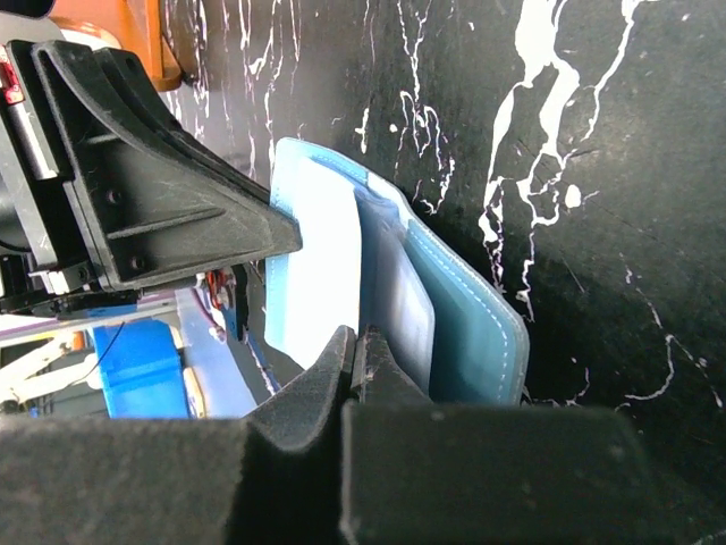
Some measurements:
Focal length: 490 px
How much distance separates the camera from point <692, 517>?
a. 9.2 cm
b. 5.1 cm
a.
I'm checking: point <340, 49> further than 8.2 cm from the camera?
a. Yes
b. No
a.
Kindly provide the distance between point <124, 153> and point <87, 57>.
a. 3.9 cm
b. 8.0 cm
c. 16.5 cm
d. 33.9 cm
a.
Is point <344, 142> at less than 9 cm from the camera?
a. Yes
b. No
b.
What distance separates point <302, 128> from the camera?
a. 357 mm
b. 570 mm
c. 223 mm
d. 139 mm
c.
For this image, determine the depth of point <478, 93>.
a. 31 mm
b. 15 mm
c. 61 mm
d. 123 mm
d.
